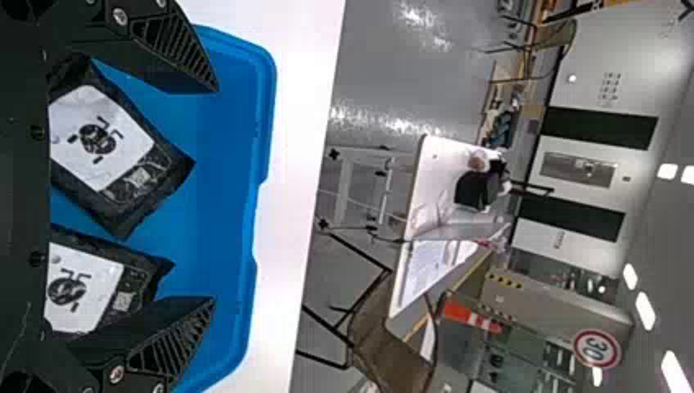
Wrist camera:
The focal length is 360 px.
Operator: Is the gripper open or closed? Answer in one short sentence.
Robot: The gripper is open.
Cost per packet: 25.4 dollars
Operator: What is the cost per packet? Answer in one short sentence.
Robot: The cost per packet is 25.4 dollars.
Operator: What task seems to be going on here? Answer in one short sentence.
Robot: A gripper seems to be picking up or placing black packets with white labels in a blue bin.
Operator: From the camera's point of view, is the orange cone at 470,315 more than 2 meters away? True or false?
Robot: true
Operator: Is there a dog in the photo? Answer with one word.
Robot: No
